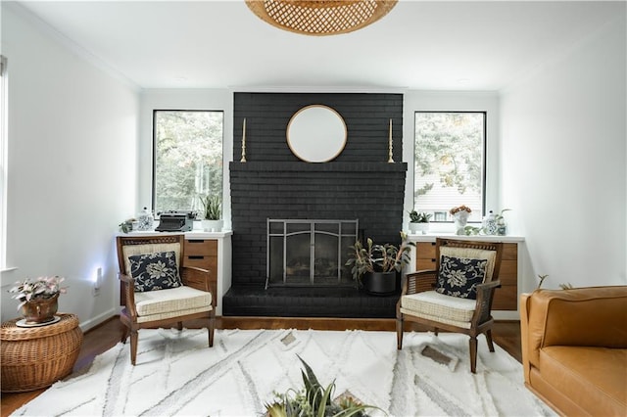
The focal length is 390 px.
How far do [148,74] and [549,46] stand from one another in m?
3.93

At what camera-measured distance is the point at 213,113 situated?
4.86 meters

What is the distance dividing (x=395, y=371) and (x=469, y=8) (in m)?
2.59

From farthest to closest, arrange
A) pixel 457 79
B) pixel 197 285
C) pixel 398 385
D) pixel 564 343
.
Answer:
pixel 457 79 > pixel 197 285 > pixel 398 385 > pixel 564 343

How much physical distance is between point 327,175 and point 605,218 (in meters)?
2.69

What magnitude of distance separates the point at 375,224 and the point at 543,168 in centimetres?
182

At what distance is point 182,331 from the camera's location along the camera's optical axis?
3.58 m

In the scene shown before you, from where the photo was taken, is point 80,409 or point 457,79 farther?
point 457,79

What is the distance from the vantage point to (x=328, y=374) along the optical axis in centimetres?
269

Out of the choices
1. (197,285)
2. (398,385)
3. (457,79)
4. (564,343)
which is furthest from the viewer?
(457,79)

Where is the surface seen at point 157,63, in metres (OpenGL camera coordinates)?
(-1.55, 1.44, -3.86)

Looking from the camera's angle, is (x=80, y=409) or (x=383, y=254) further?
(x=383, y=254)

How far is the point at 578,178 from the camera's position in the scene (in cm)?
320

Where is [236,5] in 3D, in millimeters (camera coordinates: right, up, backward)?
(-535, 1413, -2705)

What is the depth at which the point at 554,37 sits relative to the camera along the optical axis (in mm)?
3166

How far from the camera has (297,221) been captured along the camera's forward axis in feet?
15.2

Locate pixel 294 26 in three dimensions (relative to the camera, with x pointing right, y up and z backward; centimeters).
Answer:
(-7, 69, -148)

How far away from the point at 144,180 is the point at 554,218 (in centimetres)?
450

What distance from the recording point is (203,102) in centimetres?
482

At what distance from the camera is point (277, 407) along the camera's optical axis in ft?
3.72

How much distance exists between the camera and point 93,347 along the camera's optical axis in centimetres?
321

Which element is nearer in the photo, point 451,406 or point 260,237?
point 451,406

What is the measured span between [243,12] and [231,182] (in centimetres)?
216
